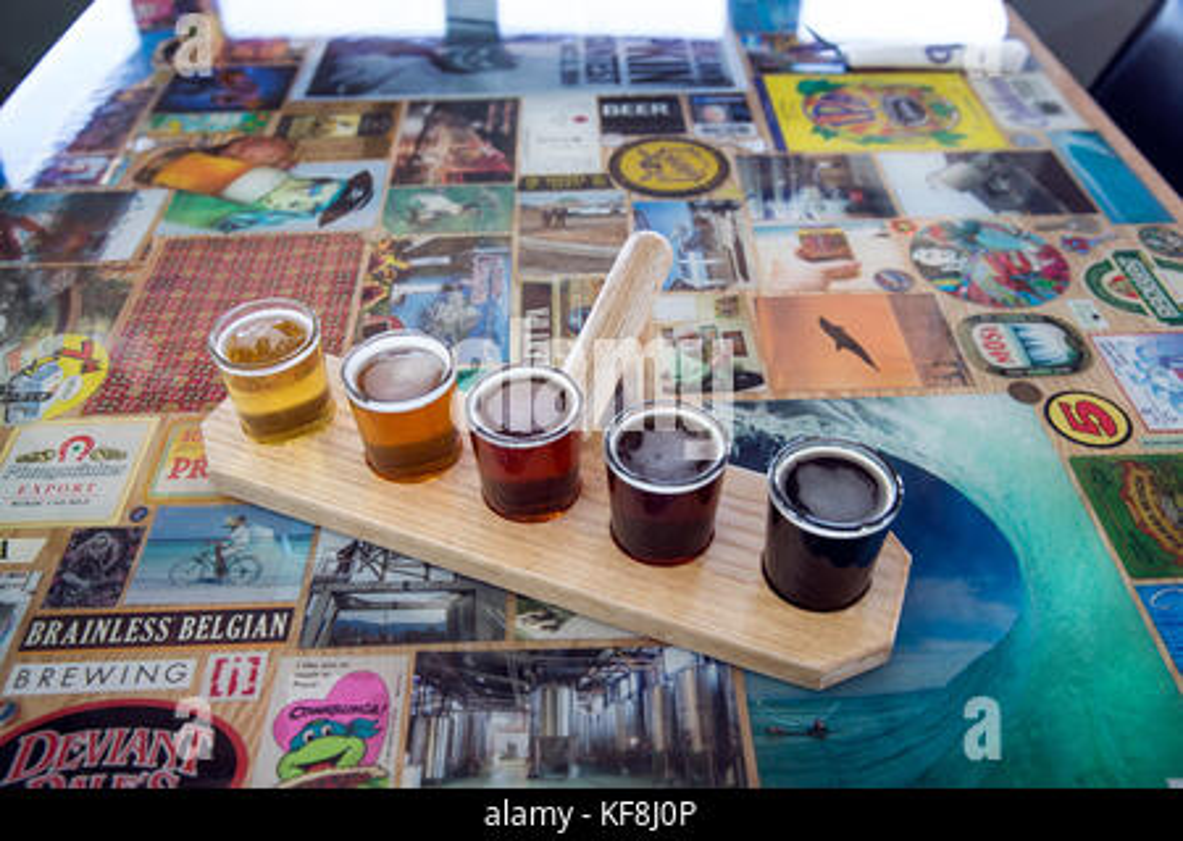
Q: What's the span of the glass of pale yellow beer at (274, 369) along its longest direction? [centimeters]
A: 7.7cm
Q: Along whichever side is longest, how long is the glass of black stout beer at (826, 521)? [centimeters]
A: 8.2cm
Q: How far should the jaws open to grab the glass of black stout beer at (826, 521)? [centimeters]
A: 5.7cm
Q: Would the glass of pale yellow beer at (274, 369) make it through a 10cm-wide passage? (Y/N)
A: Y
